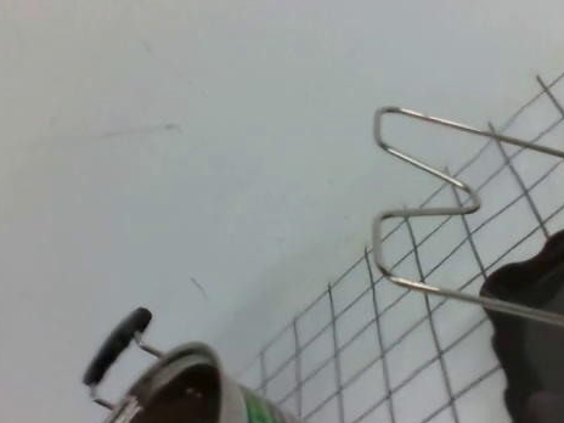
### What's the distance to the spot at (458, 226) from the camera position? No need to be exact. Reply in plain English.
The camera is 22 inches from the spot at (458, 226).

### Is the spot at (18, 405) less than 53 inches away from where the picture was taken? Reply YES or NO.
YES

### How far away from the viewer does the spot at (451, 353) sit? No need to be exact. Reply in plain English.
That's 18 inches.

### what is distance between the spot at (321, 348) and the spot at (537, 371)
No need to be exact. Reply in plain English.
9 inches

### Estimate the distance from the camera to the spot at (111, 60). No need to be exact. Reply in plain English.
Close to 21 inches.

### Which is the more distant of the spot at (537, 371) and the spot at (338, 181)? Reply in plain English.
The more distant is the spot at (338, 181).

